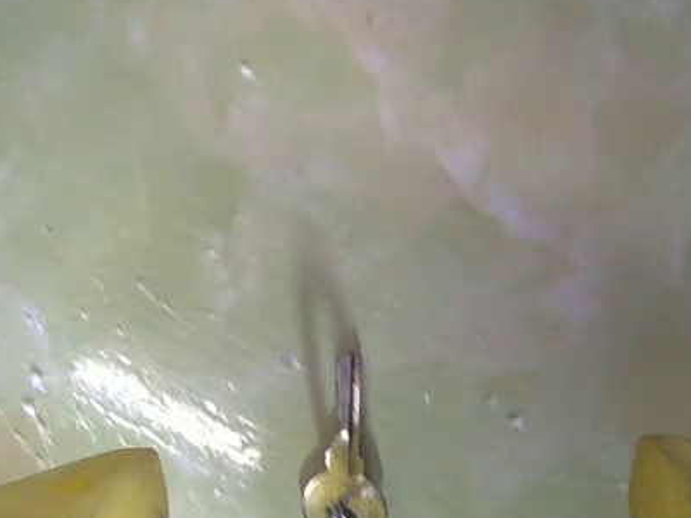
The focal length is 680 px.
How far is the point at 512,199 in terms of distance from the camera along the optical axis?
0.117 m

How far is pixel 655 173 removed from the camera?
0.362 feet

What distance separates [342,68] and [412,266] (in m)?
0.040

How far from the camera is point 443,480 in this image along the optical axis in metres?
0.120

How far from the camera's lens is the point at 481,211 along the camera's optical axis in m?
0.118

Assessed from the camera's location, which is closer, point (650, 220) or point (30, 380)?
point (650, 220)

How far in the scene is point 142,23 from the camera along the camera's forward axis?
13.7 cm

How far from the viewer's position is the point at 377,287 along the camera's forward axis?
12.3 centimetres

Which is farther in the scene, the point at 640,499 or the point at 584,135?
the point at 584,135

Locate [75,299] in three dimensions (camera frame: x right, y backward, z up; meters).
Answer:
(-0.054, -0.140, -0.008)

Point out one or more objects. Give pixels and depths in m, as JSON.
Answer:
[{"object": "key", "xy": [344, 479], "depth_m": 0.124}]

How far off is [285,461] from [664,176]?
84 mm

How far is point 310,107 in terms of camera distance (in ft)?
0.417

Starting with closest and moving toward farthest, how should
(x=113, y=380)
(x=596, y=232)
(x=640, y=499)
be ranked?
(x=640, y=499), (x=596, y=232), (x=113, y=380)

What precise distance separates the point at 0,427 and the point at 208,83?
3.24 inches

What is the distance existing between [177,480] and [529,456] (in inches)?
2.61

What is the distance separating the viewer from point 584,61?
114mm

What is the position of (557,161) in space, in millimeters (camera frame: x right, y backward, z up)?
(37, -115, 17)
